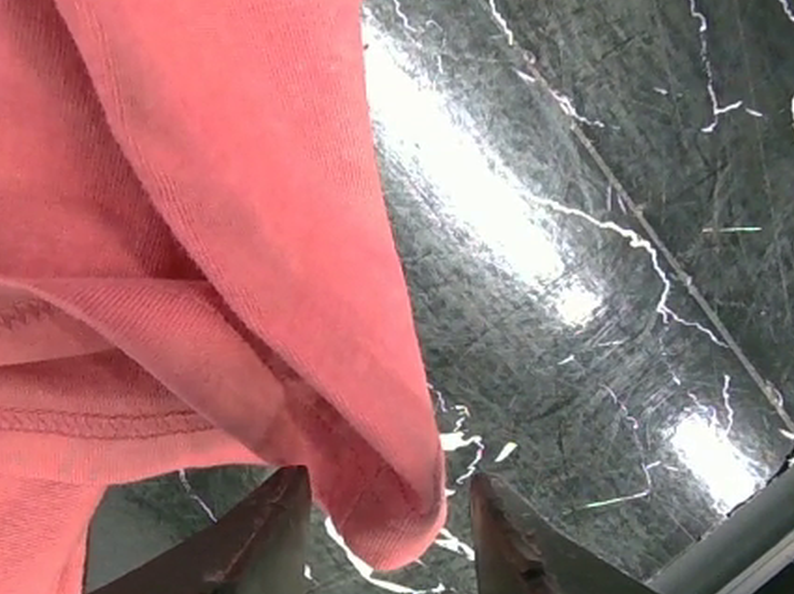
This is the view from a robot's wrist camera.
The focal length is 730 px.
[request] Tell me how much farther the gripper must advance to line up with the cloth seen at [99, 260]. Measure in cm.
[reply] 2.6 cm
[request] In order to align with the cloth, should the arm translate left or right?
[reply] Left
